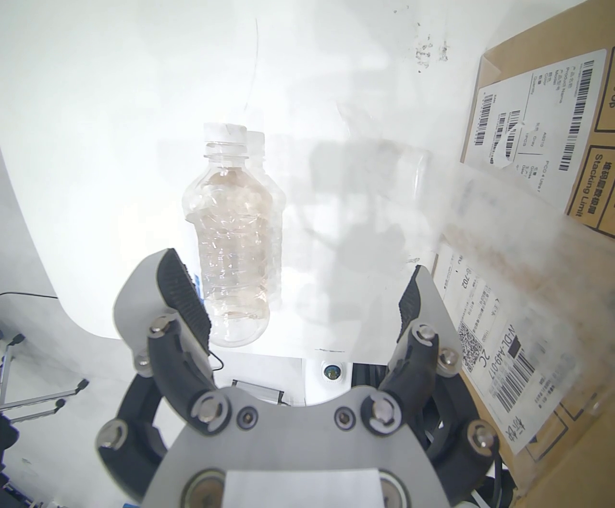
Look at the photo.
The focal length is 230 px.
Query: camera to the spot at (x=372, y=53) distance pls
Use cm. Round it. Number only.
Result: 16
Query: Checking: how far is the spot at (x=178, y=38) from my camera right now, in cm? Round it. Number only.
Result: 16
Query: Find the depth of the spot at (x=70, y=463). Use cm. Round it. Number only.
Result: 150
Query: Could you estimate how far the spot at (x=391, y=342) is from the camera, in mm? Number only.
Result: 276
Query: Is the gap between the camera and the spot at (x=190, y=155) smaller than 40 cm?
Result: yes
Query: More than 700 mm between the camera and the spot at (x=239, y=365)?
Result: yes
